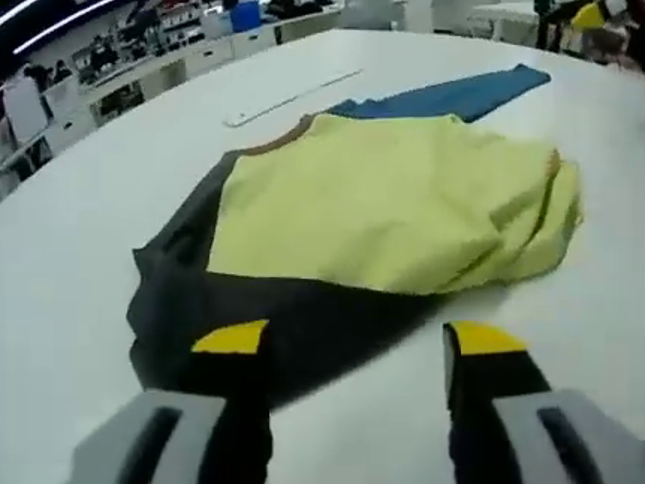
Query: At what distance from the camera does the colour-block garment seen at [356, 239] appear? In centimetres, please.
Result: approximately 20 cm
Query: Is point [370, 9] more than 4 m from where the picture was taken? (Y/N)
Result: N
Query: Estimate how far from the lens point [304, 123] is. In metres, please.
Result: approximately 0.37 m
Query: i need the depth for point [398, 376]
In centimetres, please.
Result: approximately 16 cm
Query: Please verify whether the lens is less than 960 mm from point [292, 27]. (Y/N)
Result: N
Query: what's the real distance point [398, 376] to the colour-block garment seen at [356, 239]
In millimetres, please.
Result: approximately 87 mm
